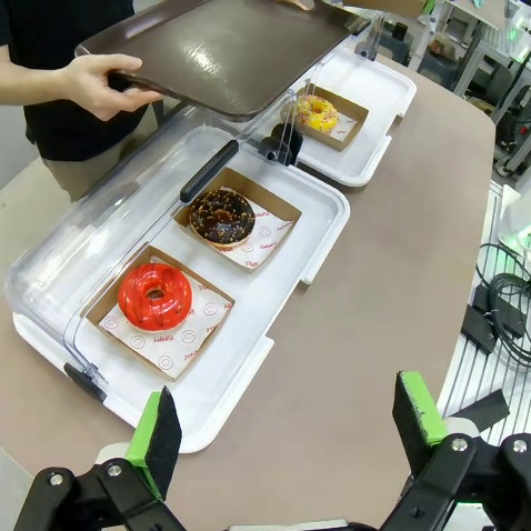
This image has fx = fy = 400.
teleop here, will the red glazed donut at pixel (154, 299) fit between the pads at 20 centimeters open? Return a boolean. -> true
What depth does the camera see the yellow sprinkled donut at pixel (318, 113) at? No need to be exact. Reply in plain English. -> About 71 centimeters from the camera.
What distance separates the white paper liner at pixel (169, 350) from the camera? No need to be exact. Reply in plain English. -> Depth: 48 centimeters.
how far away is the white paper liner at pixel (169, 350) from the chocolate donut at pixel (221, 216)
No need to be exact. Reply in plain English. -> Just about 20 centimeters.
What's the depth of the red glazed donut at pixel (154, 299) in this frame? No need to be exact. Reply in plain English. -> Maybe 48 centimeters.
